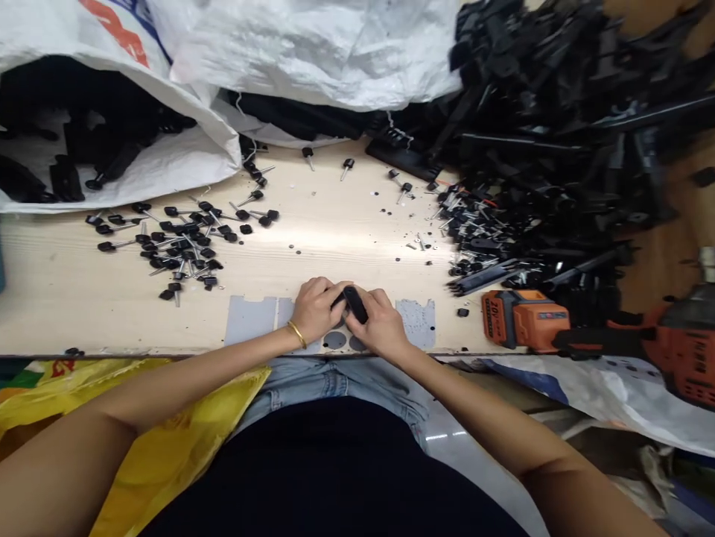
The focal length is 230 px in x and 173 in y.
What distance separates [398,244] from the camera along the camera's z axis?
389 mm

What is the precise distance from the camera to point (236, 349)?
0.884ft

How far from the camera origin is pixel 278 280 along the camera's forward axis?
0.344 meters

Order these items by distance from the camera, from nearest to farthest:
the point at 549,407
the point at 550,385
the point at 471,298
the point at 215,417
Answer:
the point at 215,417
the point at 471,298
the point at 550,385
the point at 549,407

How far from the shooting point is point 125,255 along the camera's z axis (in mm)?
303

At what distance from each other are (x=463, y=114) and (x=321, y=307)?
39.4cm

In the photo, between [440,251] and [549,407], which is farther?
[549,407]

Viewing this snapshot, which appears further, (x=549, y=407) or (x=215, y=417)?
(x=549, y=407)

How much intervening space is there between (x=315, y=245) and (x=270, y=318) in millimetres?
160

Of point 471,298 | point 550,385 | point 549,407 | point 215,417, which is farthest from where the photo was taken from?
point 549,407

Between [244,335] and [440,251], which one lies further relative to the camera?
[440,251]

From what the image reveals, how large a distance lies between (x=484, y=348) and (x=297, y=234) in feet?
1.275

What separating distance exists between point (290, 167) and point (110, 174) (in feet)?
0.792

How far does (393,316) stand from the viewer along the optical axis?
12.04 inches

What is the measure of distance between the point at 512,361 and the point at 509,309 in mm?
439

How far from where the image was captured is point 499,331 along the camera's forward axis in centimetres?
37.3

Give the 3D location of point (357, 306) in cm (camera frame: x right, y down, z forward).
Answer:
(-0.1, 6.9, 32.5)

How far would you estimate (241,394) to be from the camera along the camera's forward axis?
0.309 metres

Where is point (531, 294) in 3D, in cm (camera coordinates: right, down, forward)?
(25.6, 5.1, 37.0)

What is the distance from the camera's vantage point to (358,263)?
374 mm

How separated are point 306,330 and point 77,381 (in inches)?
12.41

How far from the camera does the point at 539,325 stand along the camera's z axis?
0.334 m

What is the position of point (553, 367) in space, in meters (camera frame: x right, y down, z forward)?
(0.448, 0.302, 0.574)
